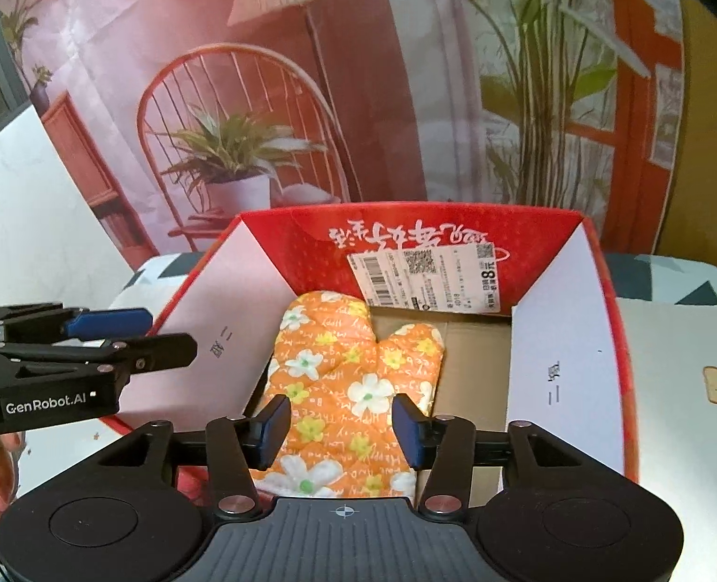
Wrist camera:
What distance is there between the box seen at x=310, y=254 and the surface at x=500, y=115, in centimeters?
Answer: Straight line: 32.4 centimeters.
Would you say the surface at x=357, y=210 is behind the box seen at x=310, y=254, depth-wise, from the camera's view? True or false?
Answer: False
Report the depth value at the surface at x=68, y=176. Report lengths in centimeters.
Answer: Roughly 77.9 centimeters.
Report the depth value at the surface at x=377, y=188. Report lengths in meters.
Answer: 0.557 meters from the camera.
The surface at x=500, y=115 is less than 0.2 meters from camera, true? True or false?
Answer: False
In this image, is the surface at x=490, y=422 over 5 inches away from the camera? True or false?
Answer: True
